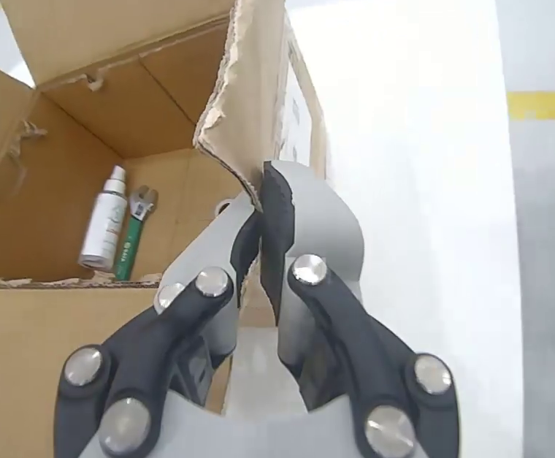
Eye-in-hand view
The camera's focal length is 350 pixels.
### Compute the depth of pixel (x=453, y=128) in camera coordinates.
0.357 m

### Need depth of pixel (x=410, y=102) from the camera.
0.384 m

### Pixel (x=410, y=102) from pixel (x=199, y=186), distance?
0.269 m

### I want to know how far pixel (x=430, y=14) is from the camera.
0.417 m

